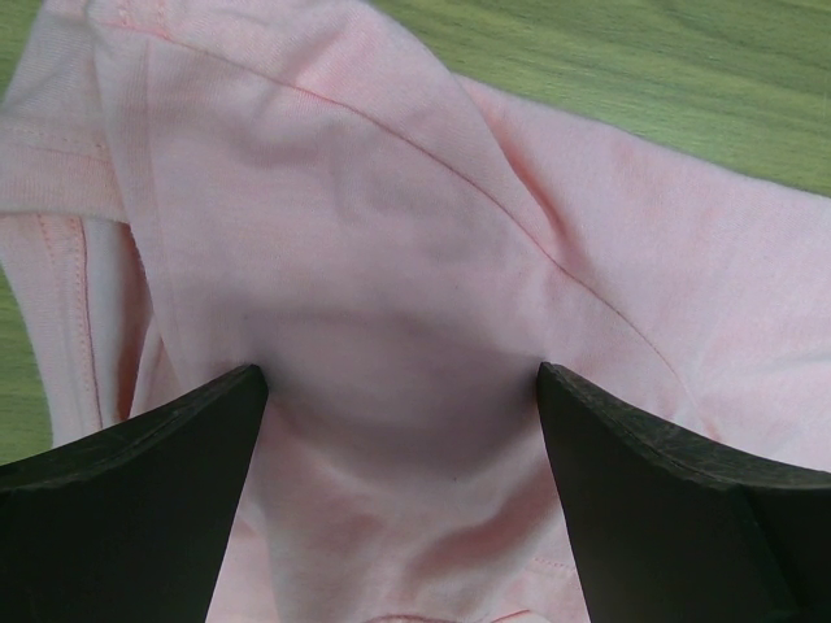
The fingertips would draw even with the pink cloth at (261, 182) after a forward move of 3 centimetres.
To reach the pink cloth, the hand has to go left.
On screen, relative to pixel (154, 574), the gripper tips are higher.
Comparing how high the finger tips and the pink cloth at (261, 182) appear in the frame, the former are lower.
